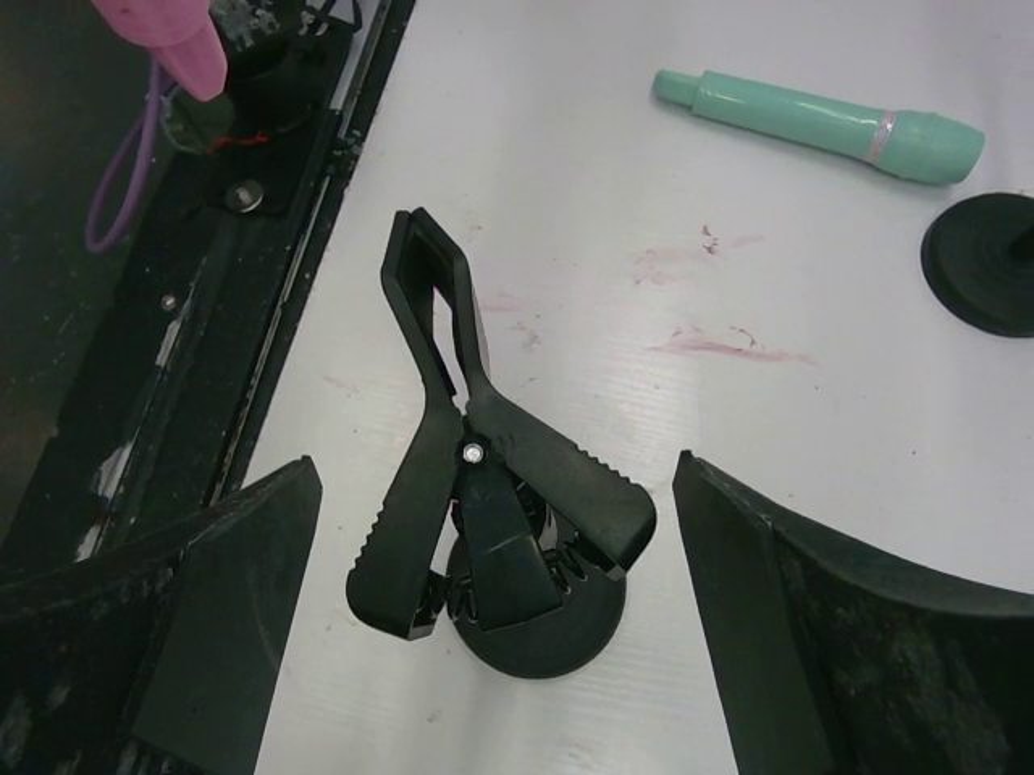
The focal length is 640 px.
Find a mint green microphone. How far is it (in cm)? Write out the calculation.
Location: (916, 146)
Endpoints: (655, 93), (978, 158)
Size in the image = √((978 − 655)² + (158 − 93)²) = 329 px
Real size ≈ 23.3 cm
Depth = focal length × real size / size in the image = 640 × 23.3 / 329 = 45.3 cm
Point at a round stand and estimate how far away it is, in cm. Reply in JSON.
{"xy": [978, 249], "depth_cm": 43.3}
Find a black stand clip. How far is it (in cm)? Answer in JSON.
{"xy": [554, 525], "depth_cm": 11.0}
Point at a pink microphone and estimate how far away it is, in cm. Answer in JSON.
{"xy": [173, 31], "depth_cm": 18.9}
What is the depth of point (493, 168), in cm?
49.6
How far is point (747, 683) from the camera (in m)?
0.10
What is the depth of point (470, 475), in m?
0.11
